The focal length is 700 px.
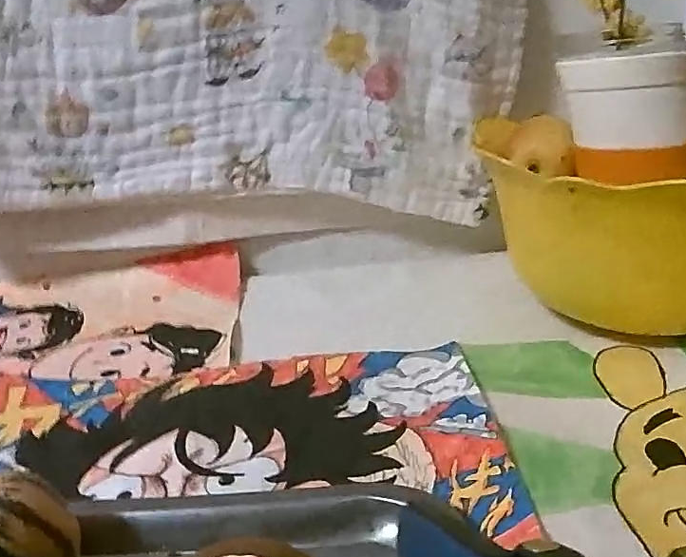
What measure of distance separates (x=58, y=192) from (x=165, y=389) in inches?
7.05

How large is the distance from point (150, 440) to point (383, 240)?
25.4cm

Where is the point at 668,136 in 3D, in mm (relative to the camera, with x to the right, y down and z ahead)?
(176, -76, 347)

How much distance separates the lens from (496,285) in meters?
0.471

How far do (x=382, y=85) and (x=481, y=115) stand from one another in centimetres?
7.0

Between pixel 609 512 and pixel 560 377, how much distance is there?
111 mm

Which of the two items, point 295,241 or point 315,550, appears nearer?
point 315,550

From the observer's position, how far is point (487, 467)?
27.5cm

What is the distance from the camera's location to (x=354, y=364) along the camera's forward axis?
376 millimetres

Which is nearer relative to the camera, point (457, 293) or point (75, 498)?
point (75, 498)

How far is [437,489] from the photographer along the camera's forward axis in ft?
0.890

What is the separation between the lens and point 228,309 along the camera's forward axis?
46.7 cm

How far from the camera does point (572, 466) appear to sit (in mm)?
279

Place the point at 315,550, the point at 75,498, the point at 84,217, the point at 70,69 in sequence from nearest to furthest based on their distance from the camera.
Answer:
1. the point at 315,550
2. the point at 75,498
3. the point at 70,69
4. the point at 84,217

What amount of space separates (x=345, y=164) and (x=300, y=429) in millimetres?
207

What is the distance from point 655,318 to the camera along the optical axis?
1.170ft

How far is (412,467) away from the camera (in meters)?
0.291

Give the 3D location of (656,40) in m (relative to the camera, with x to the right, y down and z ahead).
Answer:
(0.171, -0.126, 0.338)

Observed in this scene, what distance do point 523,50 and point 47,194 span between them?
0.343 metres

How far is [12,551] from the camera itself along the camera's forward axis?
20.2 cm

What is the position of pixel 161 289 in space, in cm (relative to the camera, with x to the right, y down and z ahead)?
(-12.9, 0.7, 50.0)

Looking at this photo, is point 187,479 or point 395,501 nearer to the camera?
point 395,501

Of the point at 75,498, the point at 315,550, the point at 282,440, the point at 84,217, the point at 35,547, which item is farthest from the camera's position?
the point at 84,217
